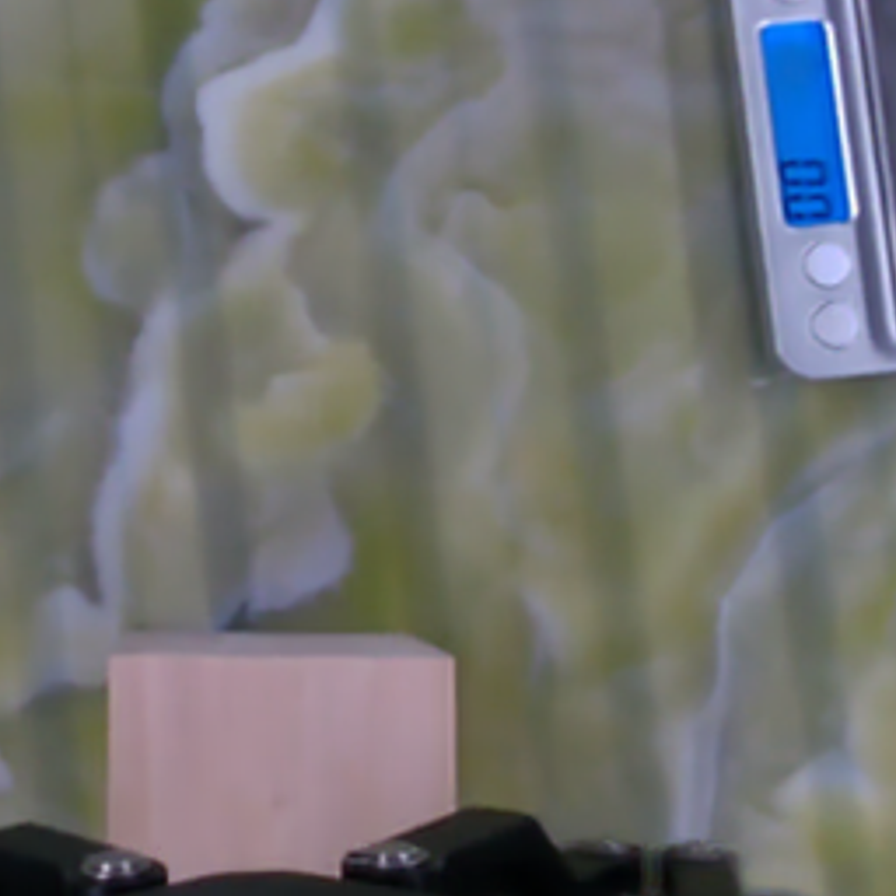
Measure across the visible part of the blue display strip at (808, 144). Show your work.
Real size ≈ 4.2 cm
Edges: (793, 21), (819, 222)
Size in the image = √((819 - 793)² + (222 - 21)²) = 203 px
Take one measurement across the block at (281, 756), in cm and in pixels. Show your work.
Real size ≈ 5.8 cm
Edges: (110, 756), (453, 756)
Size in the image = 453 - 110 = 343 px
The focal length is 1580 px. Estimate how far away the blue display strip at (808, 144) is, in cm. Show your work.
Distance from the camera = focal length · real size / size in the image = 1580 · 4.2 / 203 = 32.7 cm
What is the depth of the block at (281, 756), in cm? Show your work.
Distance from the camera = focal length · real size / size in the image = 1580 · 5.8 / 343 = 26.7 cm
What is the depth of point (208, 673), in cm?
26.7
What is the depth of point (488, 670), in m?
0.33
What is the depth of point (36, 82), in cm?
33.3
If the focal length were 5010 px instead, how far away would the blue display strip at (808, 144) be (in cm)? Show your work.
Distance from the camera = focal length · real size / size in the image = 5010 · 4.2 / 203 = 103.7 cm
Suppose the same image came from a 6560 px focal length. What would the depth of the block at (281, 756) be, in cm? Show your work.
Distance from the camera = focal length · real size / size in the image = 6560 · 5.8 / 343 = 110.9 cm
